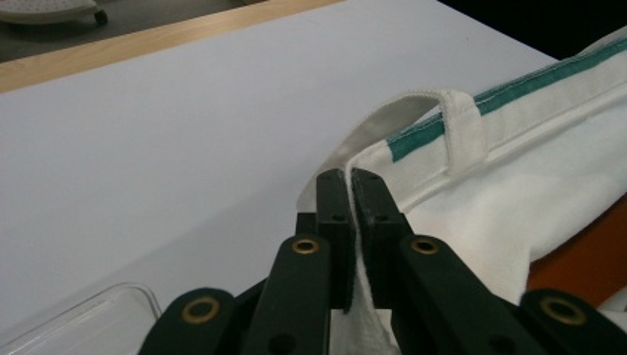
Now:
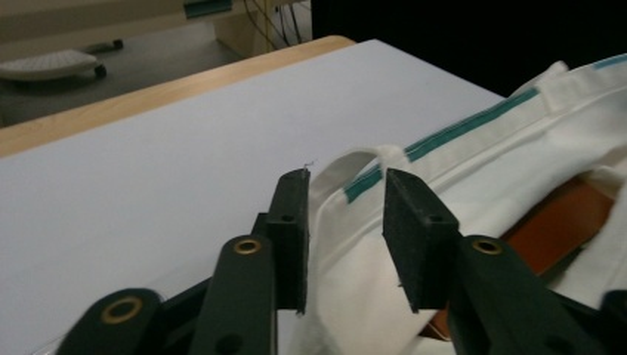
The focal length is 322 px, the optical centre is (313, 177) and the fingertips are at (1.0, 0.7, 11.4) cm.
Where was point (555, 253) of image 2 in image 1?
out of view
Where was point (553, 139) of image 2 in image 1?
out of view
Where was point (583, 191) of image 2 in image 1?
out of view
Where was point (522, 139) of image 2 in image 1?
[615, 100]
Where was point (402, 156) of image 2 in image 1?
[472, 105]
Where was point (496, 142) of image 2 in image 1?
[586, 100]
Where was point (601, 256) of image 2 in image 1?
out of view
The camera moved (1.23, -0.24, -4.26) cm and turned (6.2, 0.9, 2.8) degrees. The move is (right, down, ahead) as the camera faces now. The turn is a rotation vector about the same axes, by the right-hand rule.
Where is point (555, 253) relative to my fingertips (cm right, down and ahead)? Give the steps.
Same point in image 1: out of view, so can't triangulate
Depth ≈ 20.3 cm
Right of the camera ≈ 15.4 cm
Down from the camera ≈ 4.9 cm
From the fingertips = (right, down, depth) − fingertips = (15.4, 4.9, 20.3) − (1.0, 0.7, 11.4) = (14.4, 4.2, 8.9) cm
Between the fingers? no
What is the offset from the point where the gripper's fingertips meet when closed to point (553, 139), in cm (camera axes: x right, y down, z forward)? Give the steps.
Same point in image 1: out of view, so can't triangulate
Depth ≈ 25.2 cm
Right of the camera ≈ 19.0 cm
Down from the camera ≈ -3.0 cm
From the fingertips = (right, down, depth) − fingertips = (19.0, -3.0, 25.2) − (1.0, 0.7, 11.4) = (18.0, -3.7, 13.8) cm
Between the fingers? no
